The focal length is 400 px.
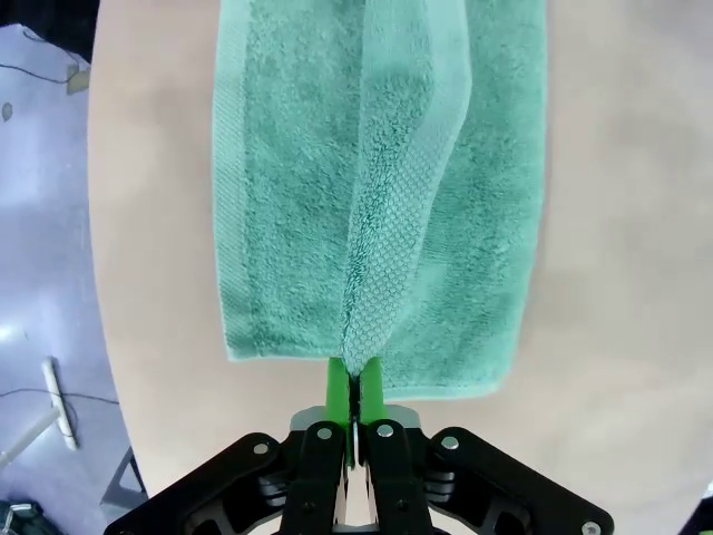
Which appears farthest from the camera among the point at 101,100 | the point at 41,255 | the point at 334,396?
the point at 41,255

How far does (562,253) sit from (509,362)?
3.07 inches

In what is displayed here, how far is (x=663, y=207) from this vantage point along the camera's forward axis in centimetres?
20.9

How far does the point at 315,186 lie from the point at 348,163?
0.022 metres

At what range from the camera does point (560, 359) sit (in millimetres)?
243

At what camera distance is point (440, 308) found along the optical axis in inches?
9.34

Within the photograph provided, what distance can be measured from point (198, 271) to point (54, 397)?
1.804m

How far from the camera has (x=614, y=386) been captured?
0.806 ft

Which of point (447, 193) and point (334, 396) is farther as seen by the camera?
point (447, 193)

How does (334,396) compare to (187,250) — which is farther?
(187,250)

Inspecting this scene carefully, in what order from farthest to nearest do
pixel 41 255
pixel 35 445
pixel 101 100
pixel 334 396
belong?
pixel 35 445 → pixel 41 255 → pixel 101 100 → pixel 334 396

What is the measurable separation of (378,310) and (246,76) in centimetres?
15.8

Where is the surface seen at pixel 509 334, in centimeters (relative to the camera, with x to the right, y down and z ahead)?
(9.8, 3.7, 24.0)

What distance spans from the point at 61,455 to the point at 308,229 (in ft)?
7.492

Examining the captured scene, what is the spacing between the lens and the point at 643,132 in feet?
0.648

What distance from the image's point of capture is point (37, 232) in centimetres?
123.7

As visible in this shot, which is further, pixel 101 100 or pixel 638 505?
pixel 638 505

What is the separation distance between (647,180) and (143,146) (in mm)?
327

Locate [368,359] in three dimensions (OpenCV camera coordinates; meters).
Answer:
(0.005, 0.032, 0.150)

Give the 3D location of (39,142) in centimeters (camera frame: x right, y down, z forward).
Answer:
(-118.7, -50.4, 113.3)

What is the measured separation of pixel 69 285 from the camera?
4.215 ft

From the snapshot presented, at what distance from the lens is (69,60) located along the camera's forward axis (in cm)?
103.8

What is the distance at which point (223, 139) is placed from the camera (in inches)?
8.68
